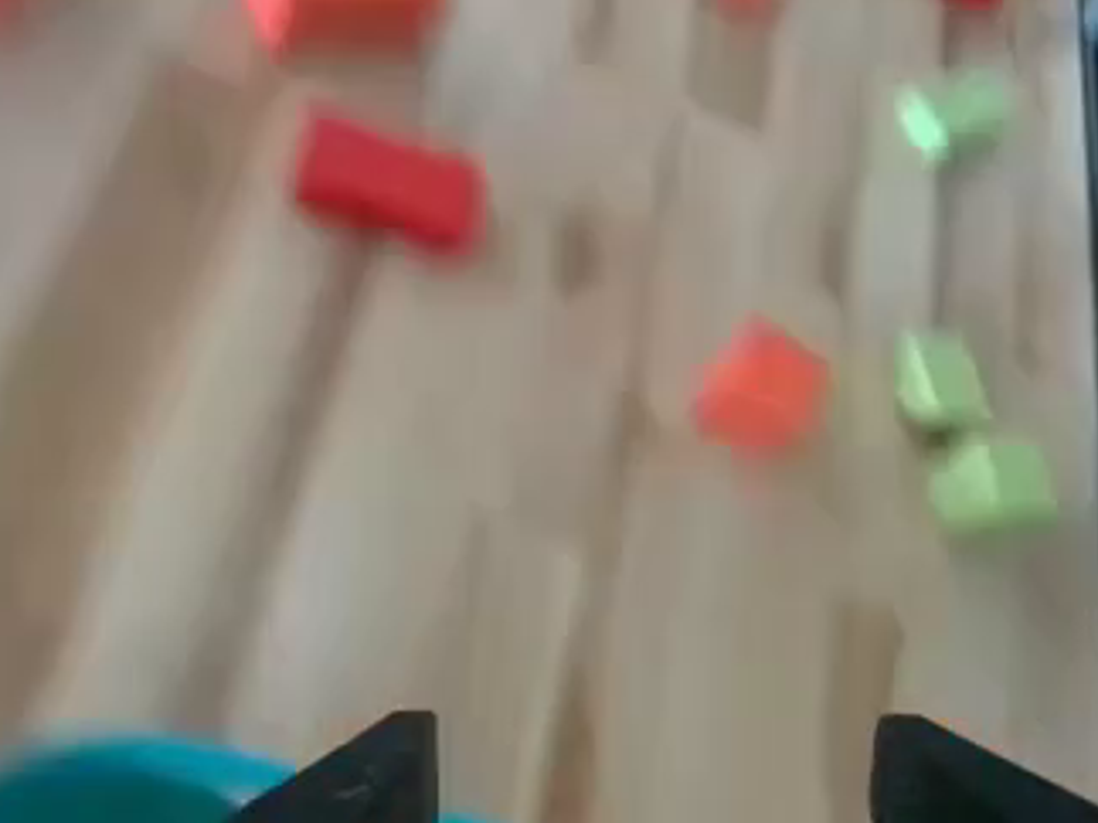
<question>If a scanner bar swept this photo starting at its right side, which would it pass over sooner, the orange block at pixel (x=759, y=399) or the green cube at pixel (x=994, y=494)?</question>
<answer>The green cube.</answer>
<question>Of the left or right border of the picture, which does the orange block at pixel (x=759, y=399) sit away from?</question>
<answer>Left.</answer>
